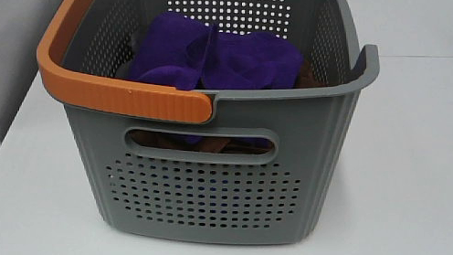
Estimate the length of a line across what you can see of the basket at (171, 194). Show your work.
Real size ≈ 22.5 cm
Opposite edges: (68, 119), (350, 119)
Size in the image = 350 − 68 = 282 px
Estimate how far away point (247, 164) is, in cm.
36.4
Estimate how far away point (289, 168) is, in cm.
37.7
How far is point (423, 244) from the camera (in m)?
0.468
